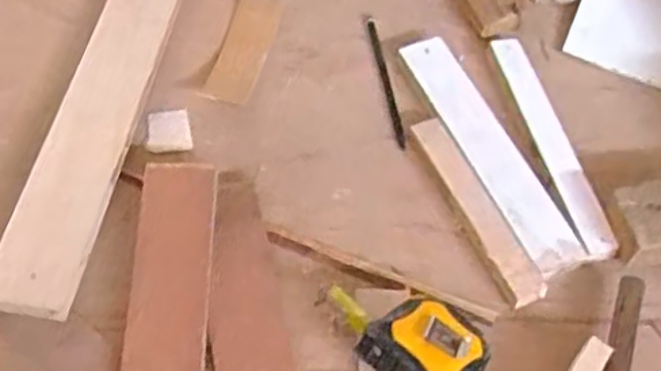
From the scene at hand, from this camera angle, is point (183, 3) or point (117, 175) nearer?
point (117, 175)

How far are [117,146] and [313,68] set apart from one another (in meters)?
0.209

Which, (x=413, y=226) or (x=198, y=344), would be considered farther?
(x=413, y=226)

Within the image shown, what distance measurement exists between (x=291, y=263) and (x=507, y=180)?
0.208 meters

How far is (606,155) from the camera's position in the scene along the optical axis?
0.759 metres

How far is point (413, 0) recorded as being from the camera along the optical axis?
822mm

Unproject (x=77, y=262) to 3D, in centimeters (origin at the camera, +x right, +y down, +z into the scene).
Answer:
(-19.3, 5.8, 61.0)

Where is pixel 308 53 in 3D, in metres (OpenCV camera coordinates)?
(-0.022, -0.131, 0.793)

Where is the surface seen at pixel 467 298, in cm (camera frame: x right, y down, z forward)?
(11.2, 9.2, 64.7)

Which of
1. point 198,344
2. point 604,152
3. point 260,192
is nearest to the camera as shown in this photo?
point 198,344

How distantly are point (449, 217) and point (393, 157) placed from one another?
76 millimetres

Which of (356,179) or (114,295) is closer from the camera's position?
(114,295)

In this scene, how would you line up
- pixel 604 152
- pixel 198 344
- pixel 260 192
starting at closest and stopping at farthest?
pixel 198 344, pixel 260 192, pixel 604 152

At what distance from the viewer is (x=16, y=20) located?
76.7 cm

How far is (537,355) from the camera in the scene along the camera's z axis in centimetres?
62.8

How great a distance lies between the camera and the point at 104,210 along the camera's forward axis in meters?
0.653

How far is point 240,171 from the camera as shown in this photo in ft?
2.239

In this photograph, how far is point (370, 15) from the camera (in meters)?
0.817

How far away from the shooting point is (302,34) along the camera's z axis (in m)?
0.803

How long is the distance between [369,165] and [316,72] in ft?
0.409

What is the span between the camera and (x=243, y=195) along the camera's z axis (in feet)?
2.199

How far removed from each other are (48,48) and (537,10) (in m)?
0.489

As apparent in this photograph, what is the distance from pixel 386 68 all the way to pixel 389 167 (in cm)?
11.0
